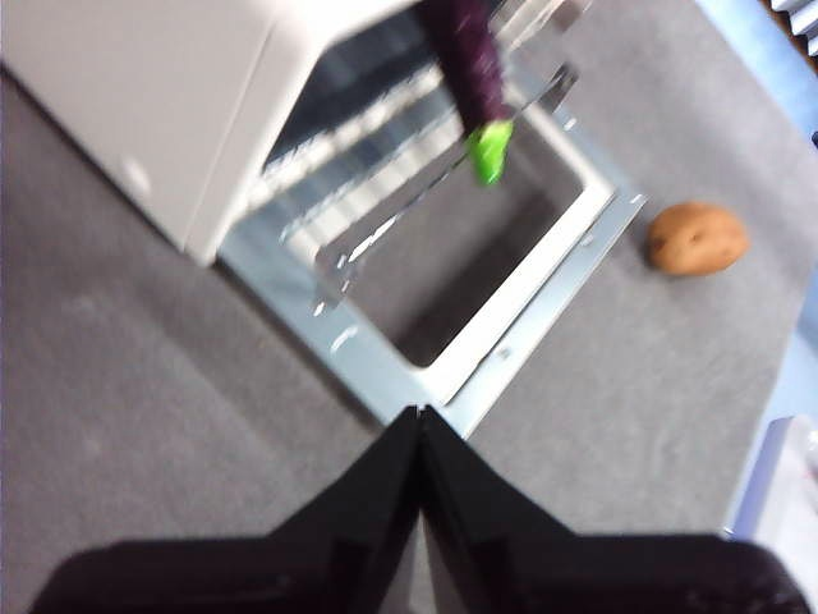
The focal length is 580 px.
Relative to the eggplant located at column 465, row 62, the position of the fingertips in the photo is lower.
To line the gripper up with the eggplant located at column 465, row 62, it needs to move 0.025 m right.
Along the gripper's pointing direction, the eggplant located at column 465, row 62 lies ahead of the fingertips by 0.241 m.
